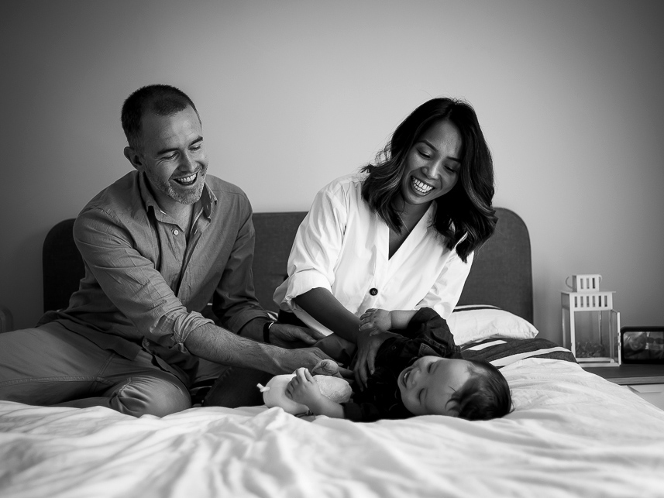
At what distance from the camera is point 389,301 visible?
203cm

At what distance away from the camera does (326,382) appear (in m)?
1.54

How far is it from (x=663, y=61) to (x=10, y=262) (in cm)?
372

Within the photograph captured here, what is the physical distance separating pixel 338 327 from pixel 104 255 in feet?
2.61

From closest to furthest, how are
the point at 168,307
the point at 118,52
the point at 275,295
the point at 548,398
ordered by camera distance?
the point at 548,398 < the point at 168,307 < the point at 275,295 < the point at 118,52

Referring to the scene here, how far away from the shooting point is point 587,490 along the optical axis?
36.5 inches

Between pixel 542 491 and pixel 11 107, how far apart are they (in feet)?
10.4

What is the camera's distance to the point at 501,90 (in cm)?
311

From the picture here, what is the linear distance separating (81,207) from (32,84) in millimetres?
702

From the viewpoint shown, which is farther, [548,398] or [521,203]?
[521,203]

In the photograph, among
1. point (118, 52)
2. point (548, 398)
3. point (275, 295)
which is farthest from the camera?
point (118, 52)

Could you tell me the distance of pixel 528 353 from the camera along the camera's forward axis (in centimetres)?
203

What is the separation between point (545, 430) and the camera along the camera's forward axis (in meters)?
1.16

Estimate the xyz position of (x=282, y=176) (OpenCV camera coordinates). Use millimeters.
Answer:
(-272, -394, 3124)

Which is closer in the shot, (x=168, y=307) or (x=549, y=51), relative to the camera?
(x=168, y=307)

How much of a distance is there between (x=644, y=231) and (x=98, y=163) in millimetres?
3019

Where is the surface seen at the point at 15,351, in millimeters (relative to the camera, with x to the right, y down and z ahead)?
(-1043, 338, 1880)

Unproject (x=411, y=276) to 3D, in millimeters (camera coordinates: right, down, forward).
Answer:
(284, 98, 2054)

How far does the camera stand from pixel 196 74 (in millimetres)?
3050

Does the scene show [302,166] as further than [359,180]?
Yes

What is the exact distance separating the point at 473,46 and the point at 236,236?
180cm

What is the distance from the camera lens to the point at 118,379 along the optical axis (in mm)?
1945

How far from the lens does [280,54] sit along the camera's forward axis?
3.06 meters
